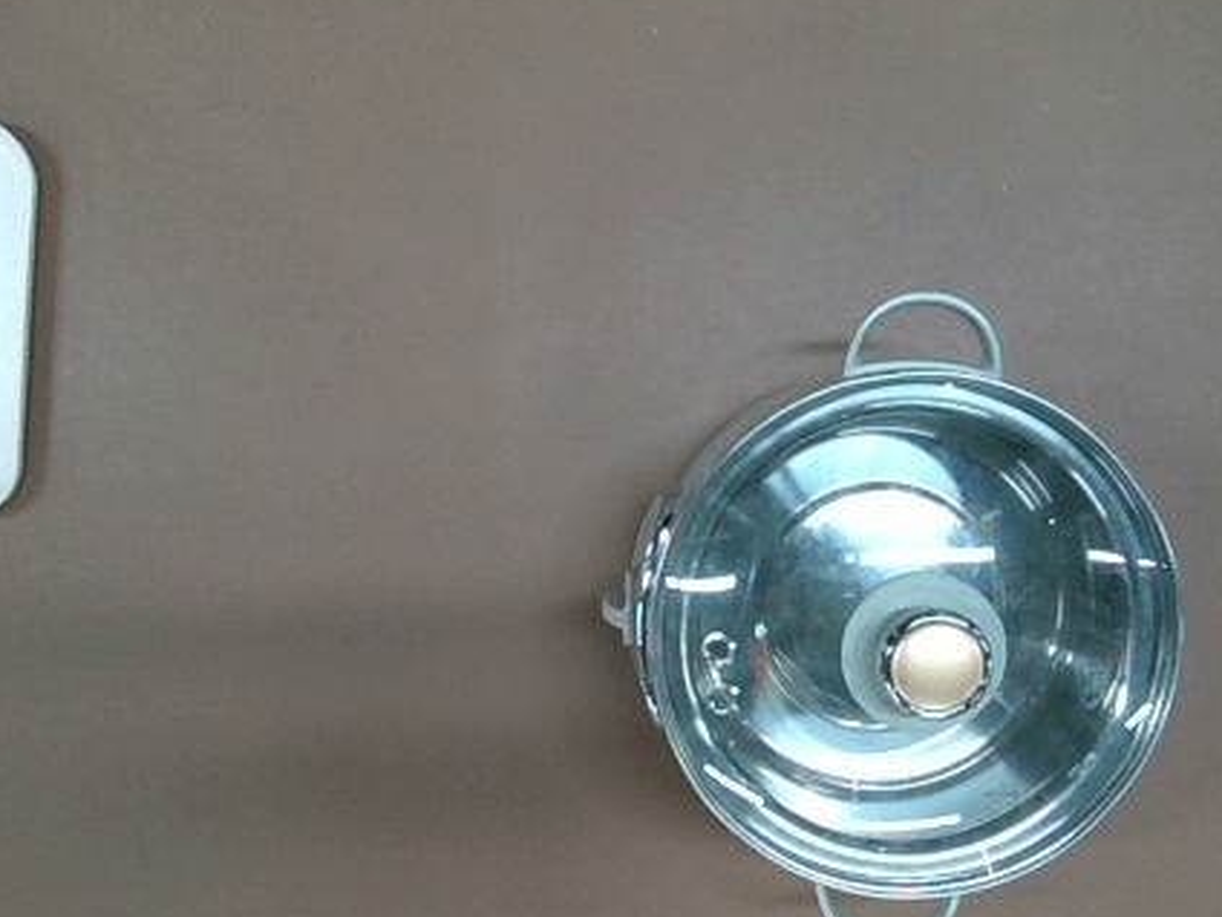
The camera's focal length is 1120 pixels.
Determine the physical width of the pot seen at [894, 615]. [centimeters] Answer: About 24 cm.
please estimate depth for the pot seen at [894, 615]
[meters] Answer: About 0.46 m.
